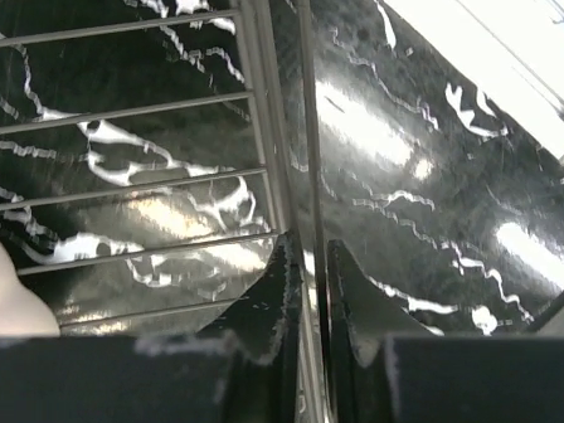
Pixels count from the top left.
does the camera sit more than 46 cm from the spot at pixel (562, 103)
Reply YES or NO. NO
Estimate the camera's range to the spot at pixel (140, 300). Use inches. 10.2 in
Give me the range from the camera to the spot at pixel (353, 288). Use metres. 0.099 m
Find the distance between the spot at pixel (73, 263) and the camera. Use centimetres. 24.4 cm
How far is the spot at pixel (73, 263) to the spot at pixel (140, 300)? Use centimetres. 3.7 cm
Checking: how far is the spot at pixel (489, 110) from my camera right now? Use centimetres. 22.3 cm
